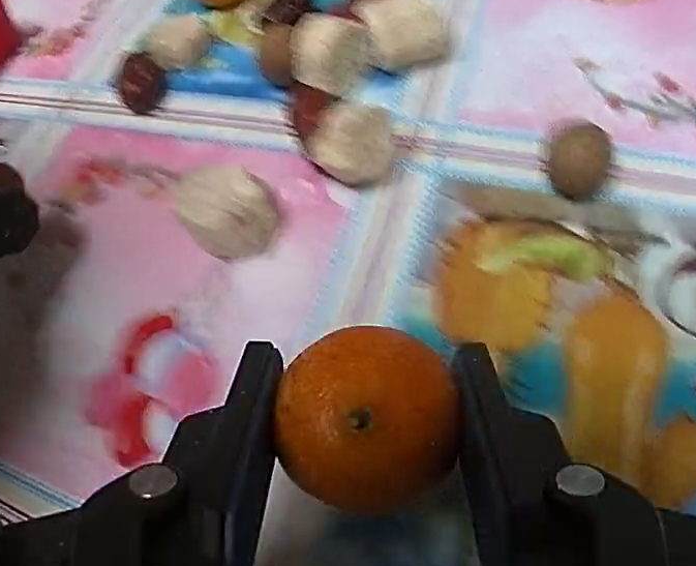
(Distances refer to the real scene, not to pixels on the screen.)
The spot at pixel x=535, y=542 from the spot at pixel x=644, y=328, distance?
0.099m
Distance of the spot at pixel x=305, y=102 from the lens?
0.197m
At what distance from the camera does the spot at pixel x=508, y=98 appear?
0.206m
Give the depth of the spot at pixel x=535, y=542 relative to the camera.
0.075m
